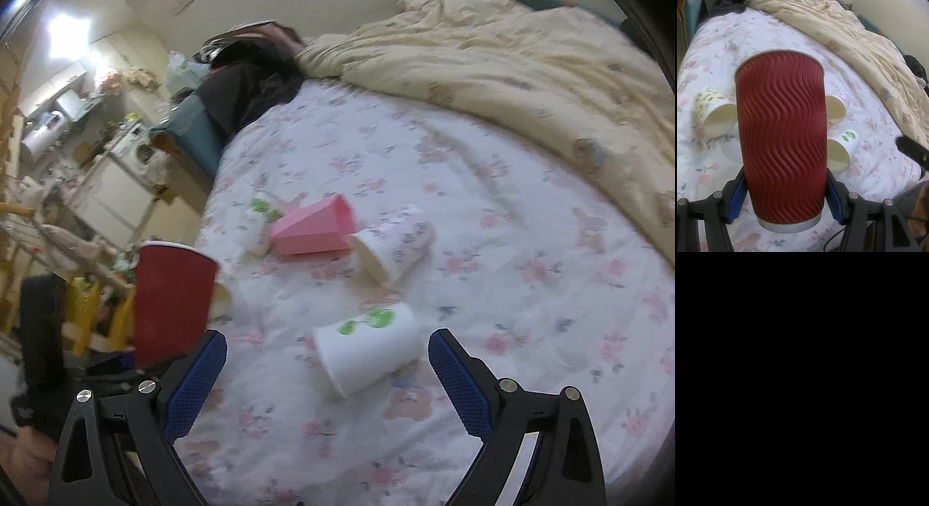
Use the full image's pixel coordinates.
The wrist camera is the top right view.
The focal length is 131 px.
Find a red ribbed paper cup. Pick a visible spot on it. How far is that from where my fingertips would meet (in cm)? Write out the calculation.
Where the fingertips would meet: pixel (785, 170), depth: about 13.1 cm
Red ribbed paper cup: pixel (782, 135), depth: about 7.7 cm
Forward = object depth - fingertip depth = 7.7 - 13.1 = -5.4 cm
Right of the fingertips: about -0.1 cm
Down from the fingertips: about -3.5 cm
Straight-line distance = sqrt(forward^2 + right^2 + down^2) = sqrt((-5.4)^2 + (-0.1)^2 + (-3.5)^2) = 6.4 cm
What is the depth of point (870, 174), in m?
0.276
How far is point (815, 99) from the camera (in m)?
0.084
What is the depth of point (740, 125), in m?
0.090
